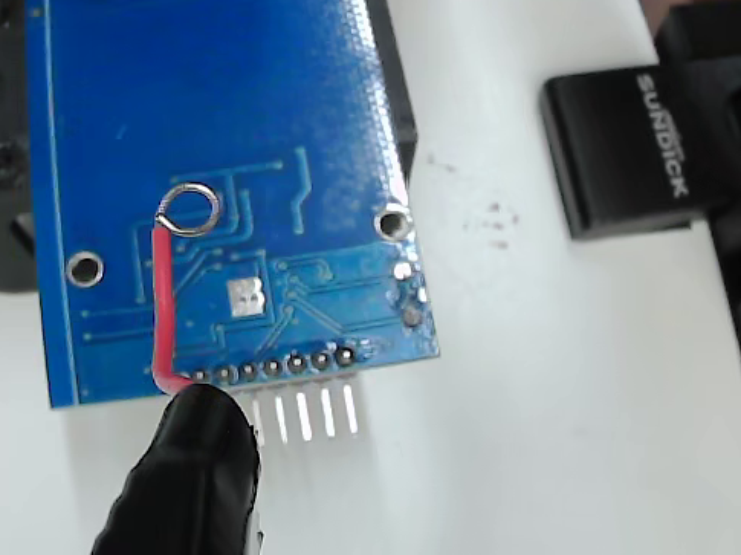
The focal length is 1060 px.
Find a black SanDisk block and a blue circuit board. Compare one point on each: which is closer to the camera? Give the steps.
Black SanDisk block: at (654, 142), depth ≈ 31.6 cm
Blue circuit board: at (222, 69), depth ≈ 25.8 cm
Depths: 25.8 < 31.6
Closer: blue circuit board
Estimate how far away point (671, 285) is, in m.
0.311
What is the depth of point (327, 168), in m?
0.248
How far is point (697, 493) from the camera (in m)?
0.286
